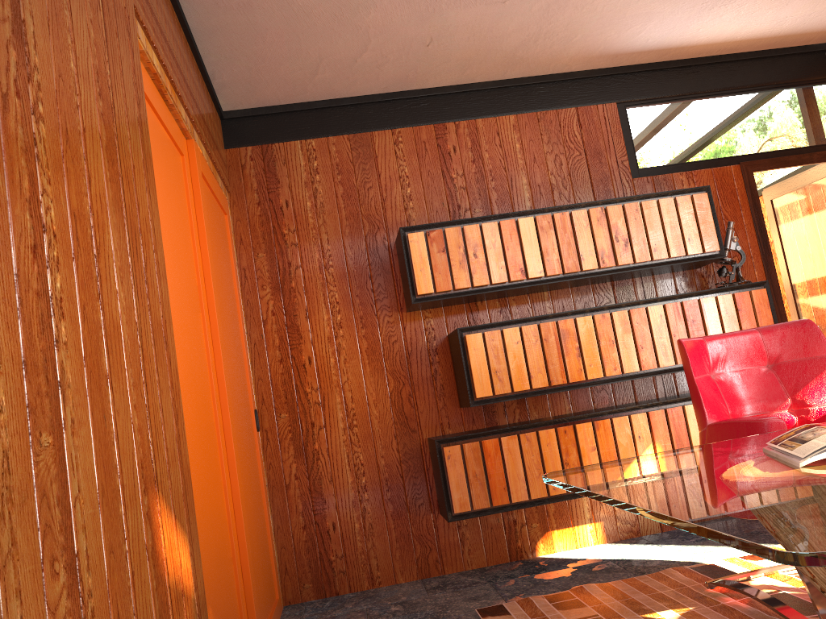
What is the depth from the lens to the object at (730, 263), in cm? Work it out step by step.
Edge pixels: (728, 222), (734, 284)
Actual size across the view: about 33.2 cm
Apparent size = sqrt((734 - 728)^2 + (284 - 222)^2) = 62 px
Focal length: about 720 px
Depth = focal length * actual size / apparent size = 720 * 33.2 / 62 = 385.5 cm
